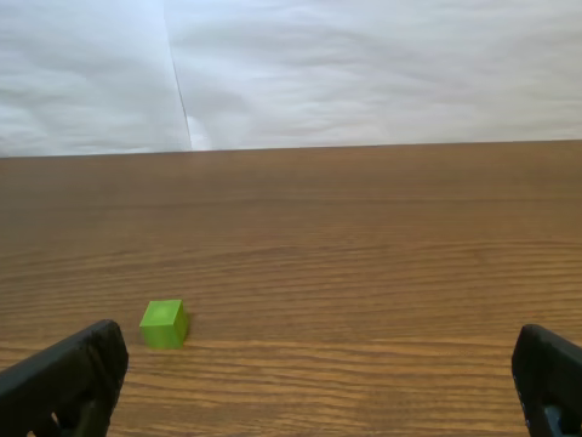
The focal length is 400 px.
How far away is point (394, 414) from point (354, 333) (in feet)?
0.241

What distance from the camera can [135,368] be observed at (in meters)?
0.310

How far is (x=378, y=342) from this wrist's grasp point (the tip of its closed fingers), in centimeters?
22.6

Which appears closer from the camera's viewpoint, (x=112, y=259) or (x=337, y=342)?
(x=337, y=342)

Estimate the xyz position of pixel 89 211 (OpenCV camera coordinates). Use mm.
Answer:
(-255, -8, 521)

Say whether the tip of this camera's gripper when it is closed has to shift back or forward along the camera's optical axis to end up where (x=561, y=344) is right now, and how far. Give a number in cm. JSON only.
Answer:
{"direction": "back", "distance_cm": 1.8}

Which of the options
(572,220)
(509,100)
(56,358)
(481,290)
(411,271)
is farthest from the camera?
(509,100)

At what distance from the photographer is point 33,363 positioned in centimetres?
7.8

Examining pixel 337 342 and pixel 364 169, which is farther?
pixel 364 169

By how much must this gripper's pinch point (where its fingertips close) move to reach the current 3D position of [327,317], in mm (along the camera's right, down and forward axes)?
(25, 52, 235)

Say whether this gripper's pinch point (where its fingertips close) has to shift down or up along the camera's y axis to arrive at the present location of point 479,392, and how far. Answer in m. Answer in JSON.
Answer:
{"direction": "down", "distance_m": 0.088}

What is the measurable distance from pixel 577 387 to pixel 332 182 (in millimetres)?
470

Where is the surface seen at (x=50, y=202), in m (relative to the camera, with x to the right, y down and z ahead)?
(-0.321, -0.022, 0.551)

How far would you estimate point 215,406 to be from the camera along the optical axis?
271 mm

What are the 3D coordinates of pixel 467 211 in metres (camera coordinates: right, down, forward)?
(0.205, -0.008, 0.447)

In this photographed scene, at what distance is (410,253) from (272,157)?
29.8 cm

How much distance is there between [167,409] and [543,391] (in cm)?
25.2

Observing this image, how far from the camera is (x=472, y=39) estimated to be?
20.90 inches

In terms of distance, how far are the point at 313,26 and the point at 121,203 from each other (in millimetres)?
350

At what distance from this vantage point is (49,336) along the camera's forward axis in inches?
13.60

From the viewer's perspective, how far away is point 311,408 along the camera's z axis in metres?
0.266

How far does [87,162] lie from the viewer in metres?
0.658

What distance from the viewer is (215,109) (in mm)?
625

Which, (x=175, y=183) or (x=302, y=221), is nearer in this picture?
(x=302, y=221)

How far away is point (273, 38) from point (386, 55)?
0.160 m

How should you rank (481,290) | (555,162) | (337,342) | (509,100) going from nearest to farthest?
1. (337,342)
2. (481,290)
3. (555,162)
4. (509,100)

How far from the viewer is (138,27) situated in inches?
22.39
